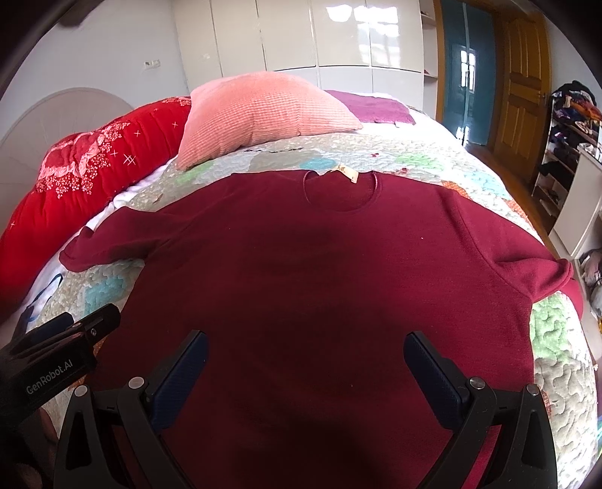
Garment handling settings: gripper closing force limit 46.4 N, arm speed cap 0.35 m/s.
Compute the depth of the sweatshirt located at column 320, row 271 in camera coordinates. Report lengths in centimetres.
18.9

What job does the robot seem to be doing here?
Folding clothes on a bed

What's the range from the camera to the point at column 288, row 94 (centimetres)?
39.1

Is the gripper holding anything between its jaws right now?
No, the jaws are open and nothing is gripped between them.

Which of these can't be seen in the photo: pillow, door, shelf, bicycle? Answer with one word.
Bicycle

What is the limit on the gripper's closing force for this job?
46.4 N

